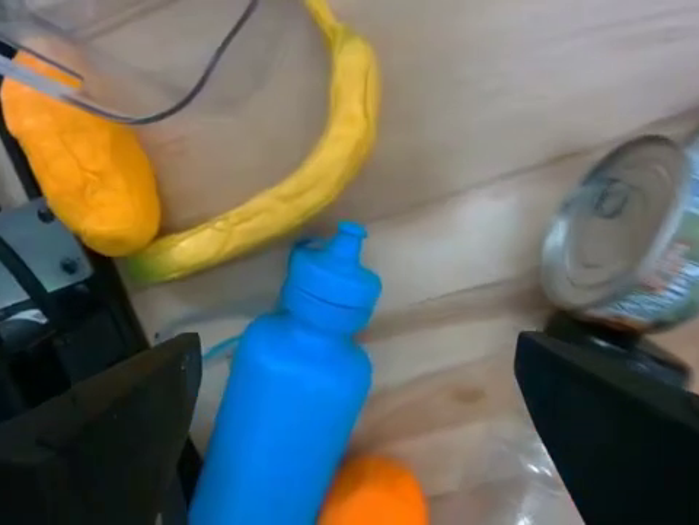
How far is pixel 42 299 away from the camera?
232 millimetres

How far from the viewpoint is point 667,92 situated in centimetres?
25.0

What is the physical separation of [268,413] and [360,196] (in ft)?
0.41

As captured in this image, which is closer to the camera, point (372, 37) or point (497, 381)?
point (372, 37)

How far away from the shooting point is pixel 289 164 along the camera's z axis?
263mm

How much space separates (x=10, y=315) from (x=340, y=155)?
0.21 meters

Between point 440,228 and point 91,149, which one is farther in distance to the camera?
point 440,228

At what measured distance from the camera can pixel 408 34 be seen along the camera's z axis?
0.806 ft

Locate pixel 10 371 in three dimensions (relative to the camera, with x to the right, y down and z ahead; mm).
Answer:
(-130, 42, 171)

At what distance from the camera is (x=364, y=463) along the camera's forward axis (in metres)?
0.29

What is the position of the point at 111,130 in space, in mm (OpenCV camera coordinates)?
(-118, -65, 225)

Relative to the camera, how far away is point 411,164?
261mm

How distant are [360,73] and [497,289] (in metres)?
0.14

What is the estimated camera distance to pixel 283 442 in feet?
0.76

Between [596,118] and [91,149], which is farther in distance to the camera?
[596,118]

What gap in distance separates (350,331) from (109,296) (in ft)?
0.47

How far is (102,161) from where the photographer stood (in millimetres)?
219
